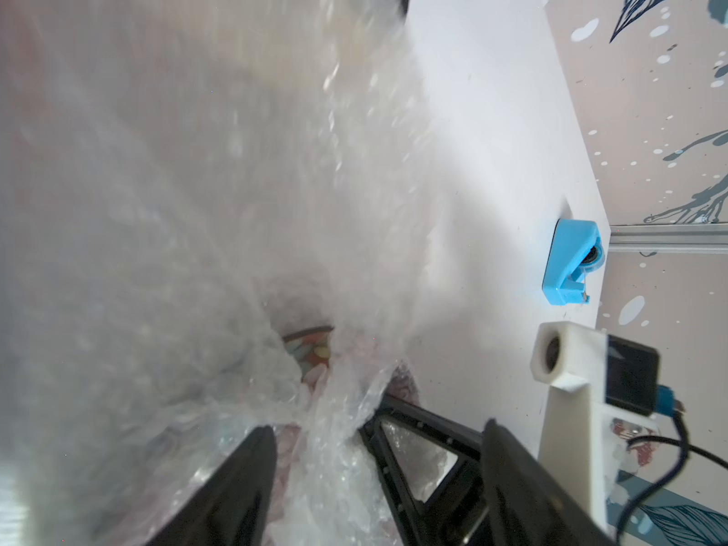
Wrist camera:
depth at the spot at [187, 509]: 7 cm
the spot at [525, 325] distance to camera: 35 cm
depth of the spot at [96, 359]: 10 cm
distance from camera to the spot at [283, 285]: 14 cm
the spot at [152, 508] z distance from camera: 11 cm
range to the spot at [115, 352]: 11 cm
